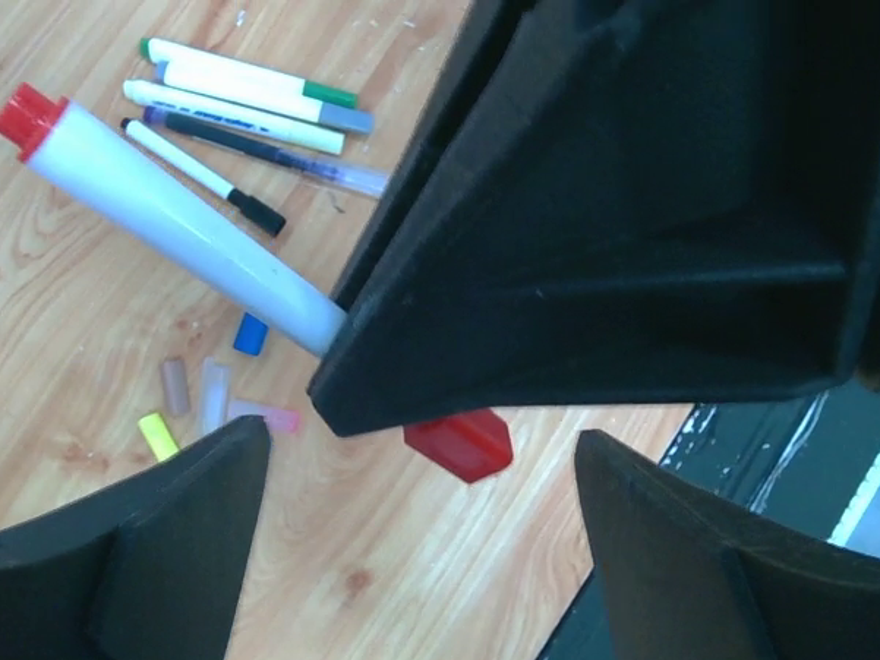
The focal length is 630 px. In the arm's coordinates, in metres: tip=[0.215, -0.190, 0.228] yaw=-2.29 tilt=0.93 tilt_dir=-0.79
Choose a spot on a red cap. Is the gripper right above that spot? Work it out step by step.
Red cap: at (28, 117)
Spot straight below the gripper: (418, 436)
Offset right in the picture ≈ -0.053 m
Offset up in the picture ≈ 0.043 m
Picture right, in the arm's axes = (cos(yaw), sin(yaw)) = (cos(-2.29), sin(-2.29)) = (-0.659, -0.752)
Picture up, in the arm's axes = (-sin(yaw), cos(yaw)) = (0.752, -0.659)
Move = offset right × picture right + offset up × picture up = -0.053 × (-0.659, -0.752) + 0.043 × (0.752, -0.659) = (0.067, 0.012) m
Goal = tip + move = (0.215, -0.190) + (0.067, 0.012) = (0.282, -0.178) m
Distance to move = √(0.067² + 0.012²) = 0.068 m
Lined up (within 0.02 m)? 0.068 ≥ 0.02, so no
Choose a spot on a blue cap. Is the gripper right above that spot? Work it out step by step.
Blue cap: at (252, 343)
Spot straight below the gripper: (418, 436)
Offset right in the picture ≈ -0.076 m
Offset up in the picture ≈ 0.036 m
Picture right, in the arm's axes = (cos(yaw), sin(yaw)) = (cos(-2.29), sin(-2.29)) = (-0.659, -0.752)
Picture up, in the arm's axes = (-sin(yaw), cos(yaw)) = (0.752, -0.659)
Move = offset right × picture right + offset up × picture up = -0.076 × (-0.659, -0.752) + 0.036 × (0.752, -0.659) = (0.077, 0.033) m
Goal = tip + move = (0.215, -0.190) + (0.077, 0.033) = (0.292, -0.157) m
Distance to move = √(0.077² + 0.033²) = 0.084 m
Lined up (within 0.02 m)? 0.084 ≥ 0.02, so no
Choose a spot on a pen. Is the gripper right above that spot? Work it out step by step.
Pen: at (270, 125)
Spot straight below the gripper: (418, 436)
Offset right in the picture ≈ -0.070 m
Offset up in the picture ≈ 0.158 m
Picture right, in the arm's axes = (cos(yaw), sin(yaw)) = (cos(-2.29), sin(-2.29)) = (-0.659, -0.752)
Picture up, in the arm's axes = (-sin(yaw), cos(yaw)) = (0.752, -0.659)
Move = offset right × picture right + offset up × picture up = -0.070 × (-0.659, -0.752) + 0.158 × (0.752, -0.659) = (0.165, -0.051) m
Goal = tip + move = (0.215, -0.190) + (0.165, -0.051) = (0.380, -0.241) m
Distance to move = √(0.165² + (-0.051)²) = 0.173 m
Lined up (within 0.02 m)? 0.173 ≥ 0.02, so no
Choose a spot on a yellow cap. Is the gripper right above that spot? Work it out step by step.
Yellow cap: at (153, 428)
Spot straight below the gripper: (418, 436)
Offset right in the picture ≈ -0.128 m
Offset up in the picture ≈ -0.011 m
Picture right, in the arm's axes = (cos(yaw), sin(yaw)) = (cos(-2.29), sin(-2.29)) = (-0.659, -0.752)
Picture up, in the arm's axes = (-sin(yaw), cos(yaw)) = (0.752, -0.659)
Move = offset right × picture right + offset up × picture up = -0.128 × (-0.659, -0.752) + (-0.011) × (0.752, -0.659) = (0.076, 0.104) m
Goal = tip + move = (0.215, -0.190) + (0.076, 0.104) = (0.291, -0.086) m
Distance to move = √(0.076² + 0.104²) = 0.129 m
Lined up (within 0.02 m)? 0.129 ≥ 0.02, so no
